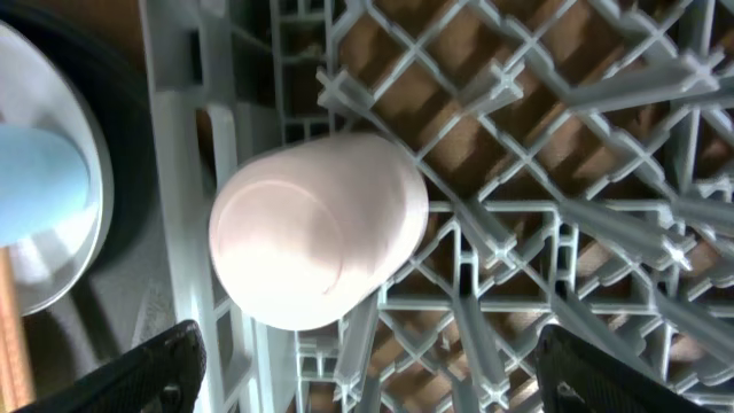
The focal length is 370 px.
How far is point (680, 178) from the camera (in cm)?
18.1
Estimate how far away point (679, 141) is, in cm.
18.0
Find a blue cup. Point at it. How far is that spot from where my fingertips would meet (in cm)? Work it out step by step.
Where the fingertips would meet: at (362, 342), depth ≈ 9.5 cm
Blue cup: at (44, 176), depth ≈ 19.5 cm
Ahead = object depth − fingertip depth = 19.5 − 9.5 = 10.0 cm
Right of the fingertips ≈ -16.9 cm
Down from the fingertips ≈ -5.0 cm
Straight-line distance = √(ahead² + right² + down²) = √(10.0² + (-16.9)² + (-5.0)²) = 20.3 cm
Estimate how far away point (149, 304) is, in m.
0.244
